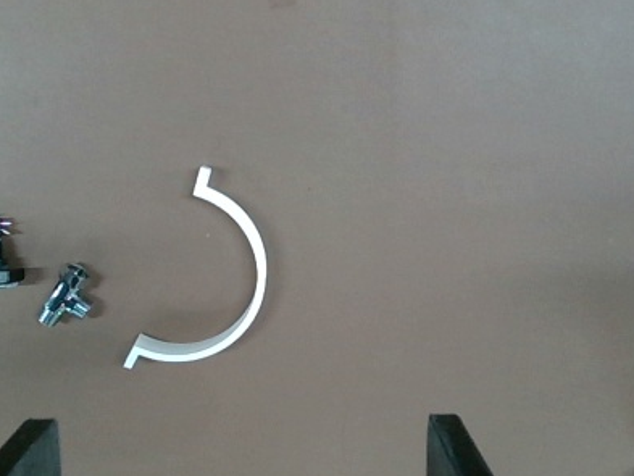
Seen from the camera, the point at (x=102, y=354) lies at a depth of 23 in.
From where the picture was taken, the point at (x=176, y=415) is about 23 in away.
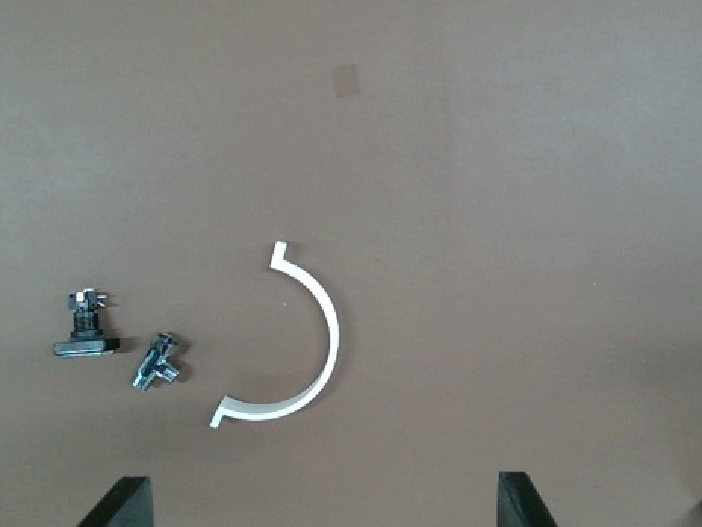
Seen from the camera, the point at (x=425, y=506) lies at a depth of 24 in.
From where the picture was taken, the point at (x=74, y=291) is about 23 in away.
